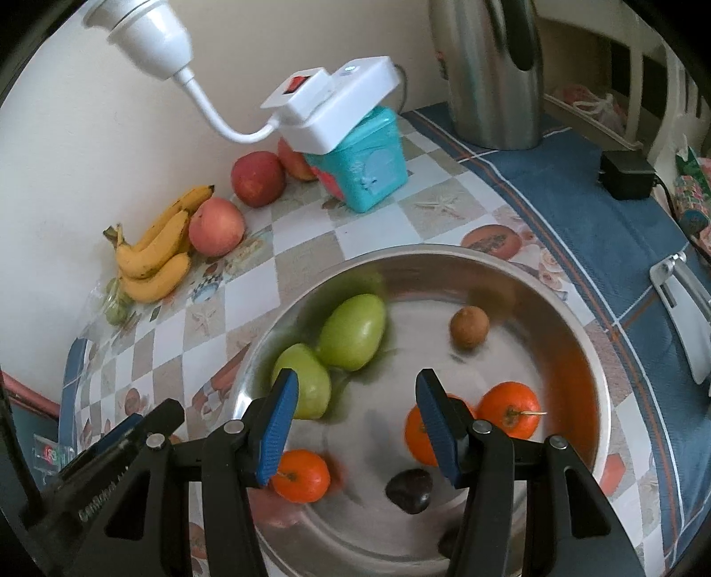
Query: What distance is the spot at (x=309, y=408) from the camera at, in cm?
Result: 15.5 cm.
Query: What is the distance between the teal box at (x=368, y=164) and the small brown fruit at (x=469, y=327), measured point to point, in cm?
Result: 15.8 cm.
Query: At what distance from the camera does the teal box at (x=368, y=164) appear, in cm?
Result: 21.3 cm.
